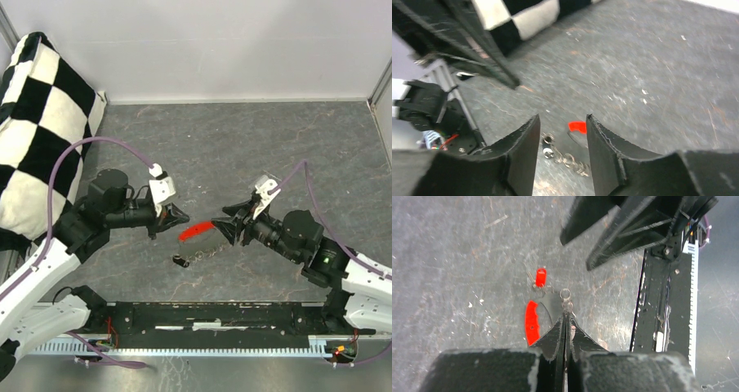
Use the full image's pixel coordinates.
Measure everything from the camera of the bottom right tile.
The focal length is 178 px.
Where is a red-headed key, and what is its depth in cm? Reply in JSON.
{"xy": [540, 277], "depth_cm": 40.6}
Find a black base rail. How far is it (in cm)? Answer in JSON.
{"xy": [658, 310], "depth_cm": 38.7}
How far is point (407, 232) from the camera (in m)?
0.44
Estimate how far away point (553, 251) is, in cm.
43.3
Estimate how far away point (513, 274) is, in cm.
40.9
